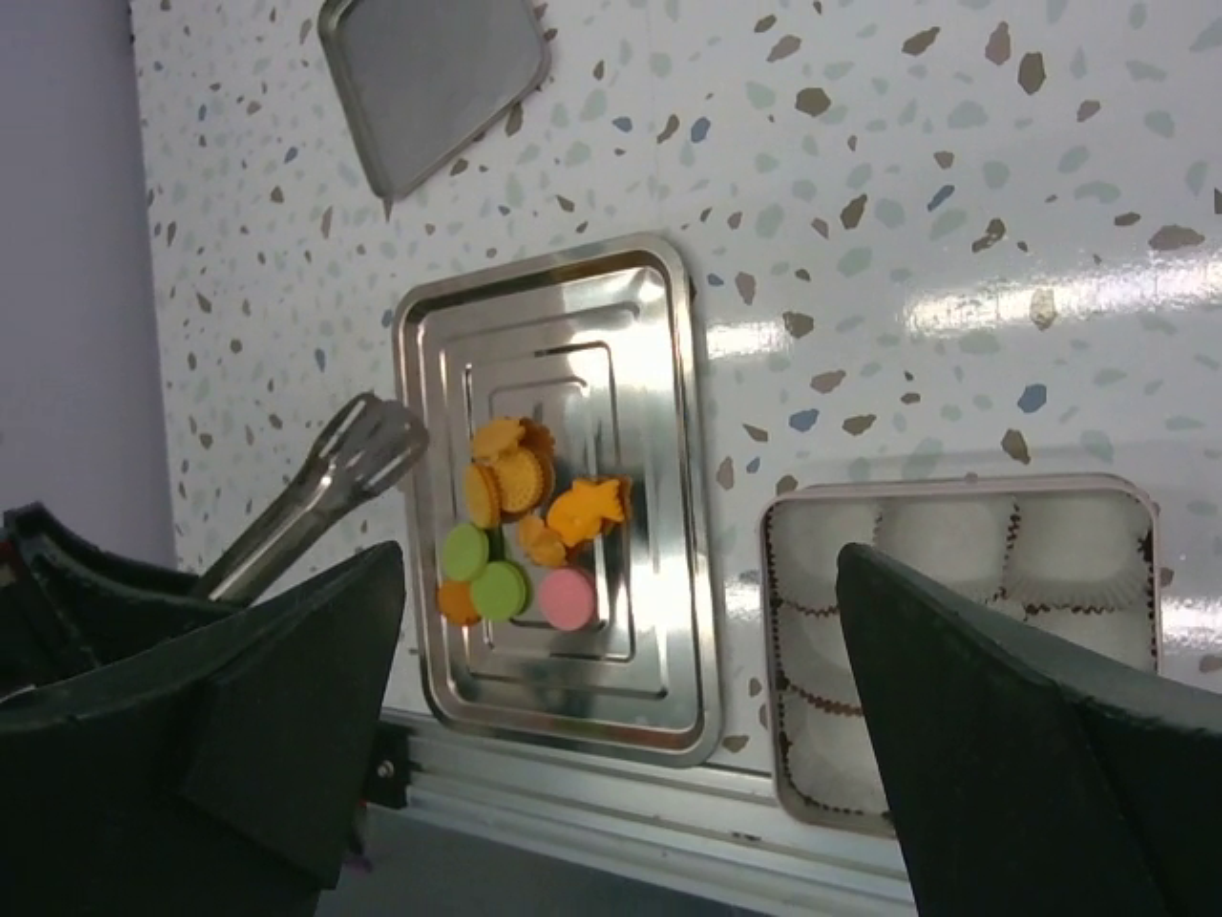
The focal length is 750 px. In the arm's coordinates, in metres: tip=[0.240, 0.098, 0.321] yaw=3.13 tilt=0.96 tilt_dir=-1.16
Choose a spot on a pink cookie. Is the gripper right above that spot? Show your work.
Pink cookie: pixel (566, 591)
Spot straight below the gripper: (893, 491)
Gap right in the picture ≈ -0.227 m
Gap up in the picture ≈ -0.078 m
Picture right, in the arm's axes = (cos(yaw), sin(yaw)) = (cos(3.13), sin(3.13)) = (-1.000, 0.012)
Picture up, in the arm's axes = (-sin(yaw), cos(yaw)) = (-0.012, -1.000)
Move = gap right × picture right + gap up × picture up = -0.227 × (-1.000, 0.012) + (-0.078) × (-0.012, -1.000) = (0.228, 0.075) m
Target = tip + move = (0.240, 0.098) + (0.228, 0.075) = (0.468, 0.173) m
Distance to move = √(0.228² + 0.075²) = 0.240 m
Lined up (within 0.02 m)? 0.240 ≥ 0.02, so no
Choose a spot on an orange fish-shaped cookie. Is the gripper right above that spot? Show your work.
Orange fish-shaped cookie: pixel (579, 514)
Spot straight below the gripper: (893, 491)
Gap right in the picture ≈ -0.208 m
Gap up in the picture ≈ -0.022 m
Picture right, in the arm's axes = (cos(yaw), sin(yaw)) = (cos(3.13), sin(3.13)) = (-1.000, 0.012)
Picture up, in the arm's axes = (-sin(yaw), cos(yaw)) = (-0.012, -1.000)
Move = gap right × picture right + gap up × picture up = -0.208 × (-1.000, 0.012) + (-0.022) × (-0.012, -1.000) = (0.208, 0.020) m
Target = tip + move = (0.240, 0.098) + (0.208, 0.020) = (0.448, 0.118) m
Distance to move = √(0.208² + 0.020²) = 0.209 m
Lined up (within 0.02 m)? 0.209 ≥ 0.02, so no
